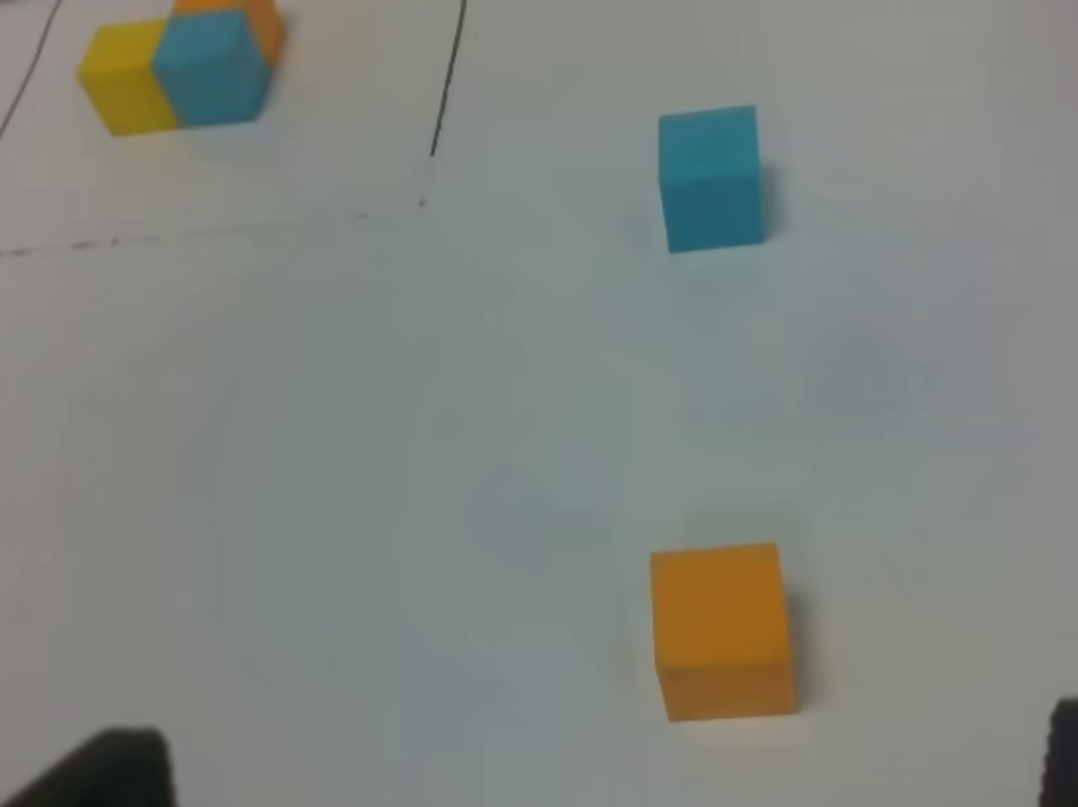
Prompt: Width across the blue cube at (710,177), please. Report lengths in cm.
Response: 4.0 cm

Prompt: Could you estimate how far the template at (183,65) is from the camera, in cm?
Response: 59.5 cm

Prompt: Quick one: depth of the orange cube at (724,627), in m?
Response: 0.354 m

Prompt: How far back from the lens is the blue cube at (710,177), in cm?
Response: 46.8 cm

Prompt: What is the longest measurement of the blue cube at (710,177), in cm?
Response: 5.6 cm

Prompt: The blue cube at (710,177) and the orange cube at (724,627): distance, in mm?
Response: 200 mm

